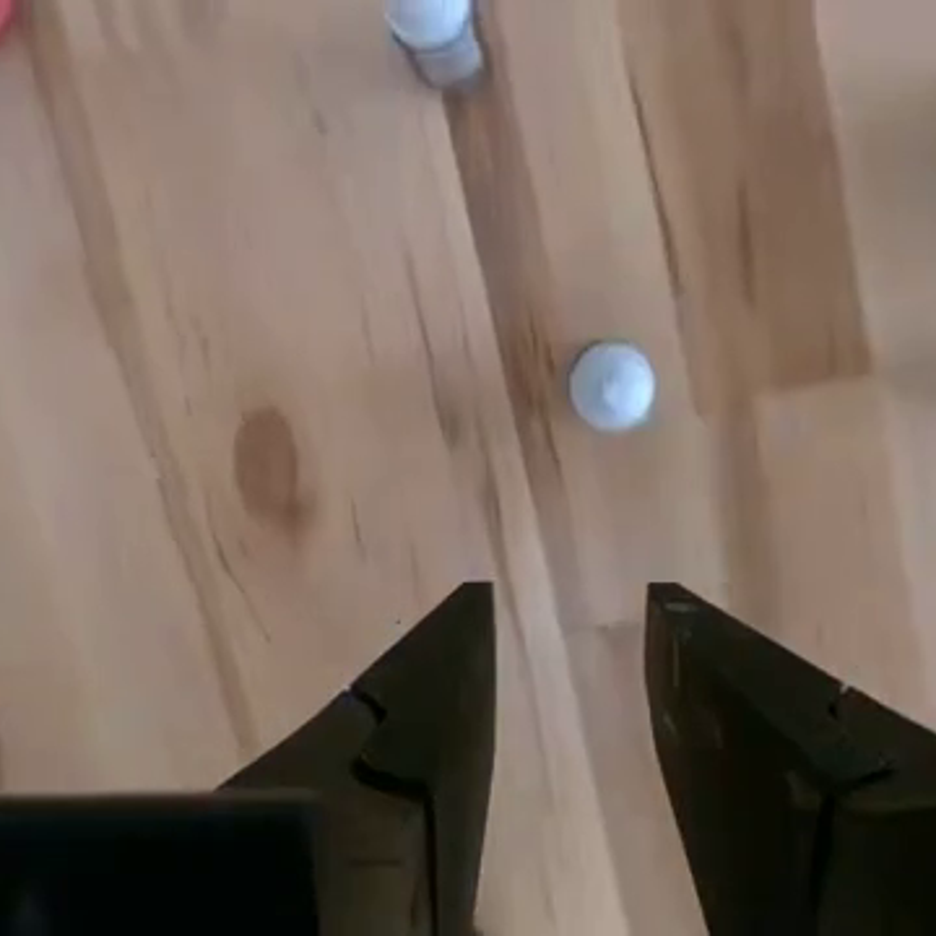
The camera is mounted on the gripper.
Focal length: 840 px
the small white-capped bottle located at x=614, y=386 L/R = right
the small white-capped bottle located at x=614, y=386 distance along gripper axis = 66 mm
